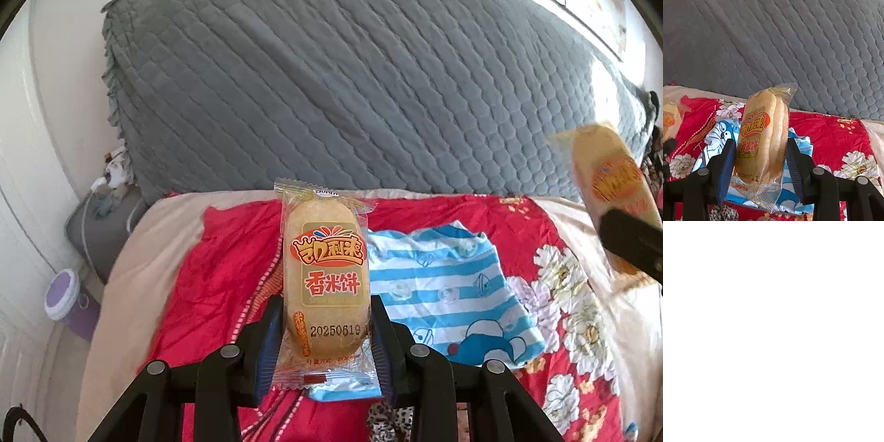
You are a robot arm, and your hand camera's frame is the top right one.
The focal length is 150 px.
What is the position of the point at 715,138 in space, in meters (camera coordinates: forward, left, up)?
(0.420, 0.170, -0.083)

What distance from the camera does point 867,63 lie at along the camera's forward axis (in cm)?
51.6

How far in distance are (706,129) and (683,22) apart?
45.3 cm

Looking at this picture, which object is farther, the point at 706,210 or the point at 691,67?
the point at 691,67

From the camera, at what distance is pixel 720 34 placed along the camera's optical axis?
1.670ft

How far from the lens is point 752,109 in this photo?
124 mm

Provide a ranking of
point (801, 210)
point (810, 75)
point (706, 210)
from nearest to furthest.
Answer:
point (706, 210) < point (801, 210) < point (810, 75)

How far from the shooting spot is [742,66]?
0.585 m

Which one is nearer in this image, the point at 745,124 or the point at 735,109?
the point at 745,124

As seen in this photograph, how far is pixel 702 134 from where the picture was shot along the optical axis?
18.42 inches

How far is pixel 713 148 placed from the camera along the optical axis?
400 millimetres

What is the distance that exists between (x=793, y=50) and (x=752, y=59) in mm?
165

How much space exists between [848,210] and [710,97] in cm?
65.3

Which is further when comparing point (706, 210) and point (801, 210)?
point (801, 210)

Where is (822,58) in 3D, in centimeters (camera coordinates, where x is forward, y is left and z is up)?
(55.5, -19.6, 20.1)

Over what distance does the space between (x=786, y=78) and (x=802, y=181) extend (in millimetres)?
563

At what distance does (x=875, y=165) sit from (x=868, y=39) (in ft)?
1.546

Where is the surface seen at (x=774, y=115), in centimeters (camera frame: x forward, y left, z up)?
(11.6, -0.1, -0.4)

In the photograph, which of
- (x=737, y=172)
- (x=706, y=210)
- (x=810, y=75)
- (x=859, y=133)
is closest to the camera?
(x=706, y=210)

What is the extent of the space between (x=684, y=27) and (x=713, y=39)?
14.9 cm

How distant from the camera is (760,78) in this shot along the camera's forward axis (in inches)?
24.14

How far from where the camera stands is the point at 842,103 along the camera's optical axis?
2.117 ft

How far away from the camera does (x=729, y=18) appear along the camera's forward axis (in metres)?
0.476
